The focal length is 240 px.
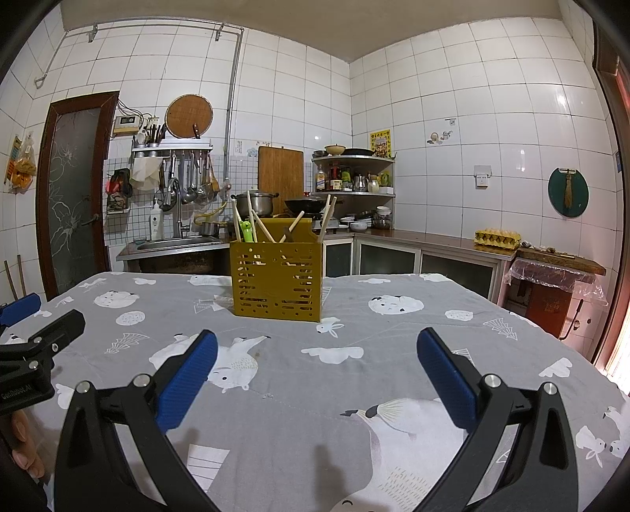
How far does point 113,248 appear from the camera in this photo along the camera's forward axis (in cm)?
124.9

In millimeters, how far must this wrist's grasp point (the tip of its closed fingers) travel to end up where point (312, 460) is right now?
123

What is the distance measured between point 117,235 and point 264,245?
156.2cm

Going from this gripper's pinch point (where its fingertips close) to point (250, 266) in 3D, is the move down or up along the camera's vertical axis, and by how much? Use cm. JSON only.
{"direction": "up", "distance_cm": 2.5}

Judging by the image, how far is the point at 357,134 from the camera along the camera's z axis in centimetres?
233.0

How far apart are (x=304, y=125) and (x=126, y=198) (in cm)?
163.3

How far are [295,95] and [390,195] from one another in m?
1.307

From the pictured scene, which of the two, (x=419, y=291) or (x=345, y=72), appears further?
(x=345, y=72)

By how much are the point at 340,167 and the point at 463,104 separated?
1.275 metres

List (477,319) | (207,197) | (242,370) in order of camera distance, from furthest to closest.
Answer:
(207,197) > (477,319) > (242,370)

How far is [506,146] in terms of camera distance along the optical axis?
120.4 cm

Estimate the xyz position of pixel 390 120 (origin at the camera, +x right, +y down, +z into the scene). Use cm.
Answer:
(70.8, -132.0, 197.8)

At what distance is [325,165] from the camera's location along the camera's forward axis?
2.131 m

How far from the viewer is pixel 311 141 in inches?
82.61

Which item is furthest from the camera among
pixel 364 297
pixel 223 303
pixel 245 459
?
pixel 364 297

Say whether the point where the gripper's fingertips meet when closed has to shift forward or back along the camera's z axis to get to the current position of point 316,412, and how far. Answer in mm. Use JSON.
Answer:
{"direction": "forward", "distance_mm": 70}

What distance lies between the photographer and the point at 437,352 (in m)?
0.079

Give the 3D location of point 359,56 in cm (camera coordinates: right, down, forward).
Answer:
(49.7, -231.3, 203.5)

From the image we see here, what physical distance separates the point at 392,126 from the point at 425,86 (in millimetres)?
534

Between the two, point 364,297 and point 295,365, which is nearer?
point 295,365

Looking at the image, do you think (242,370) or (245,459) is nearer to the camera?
(245,459)

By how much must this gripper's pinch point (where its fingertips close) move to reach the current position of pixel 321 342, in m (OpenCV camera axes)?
(0.007, 0.082, 0.203)

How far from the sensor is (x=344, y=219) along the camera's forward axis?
2221mm

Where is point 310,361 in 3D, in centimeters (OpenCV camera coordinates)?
(-0.7, 12.8, 28.5)

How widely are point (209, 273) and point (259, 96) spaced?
1531mm

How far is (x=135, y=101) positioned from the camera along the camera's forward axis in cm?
110.0

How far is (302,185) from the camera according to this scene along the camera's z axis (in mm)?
2086
